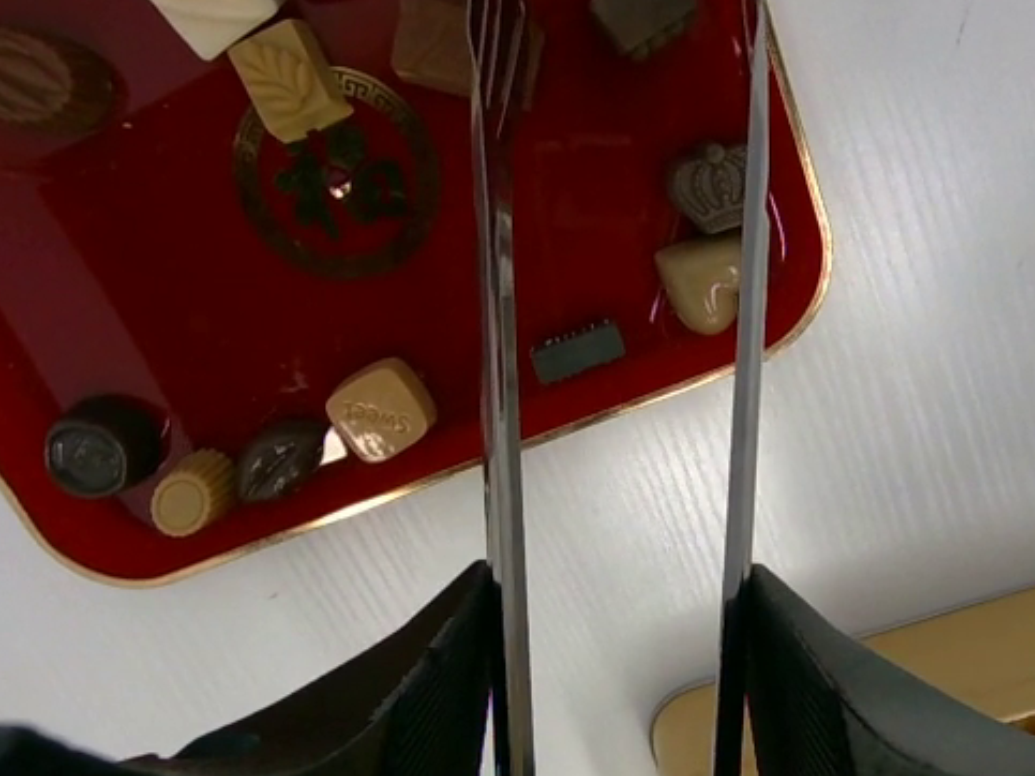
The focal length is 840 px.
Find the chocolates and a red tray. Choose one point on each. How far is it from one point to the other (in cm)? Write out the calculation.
Chocolates: at (378, 410), depth ≈ 23.8 cm
Red tray: at (76, 305), depth ≈ 23.7 cm
Difference across the image ≈ 9.1 cm
Depth difference = 23.8 − 23.7 = 0.1 cm
Distance = √(difference across the image² + depth difference²) = √(9.1² + 0.1²) = 9.1 cm
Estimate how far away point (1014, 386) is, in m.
0.257
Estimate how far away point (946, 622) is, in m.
0.279
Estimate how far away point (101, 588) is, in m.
0.267
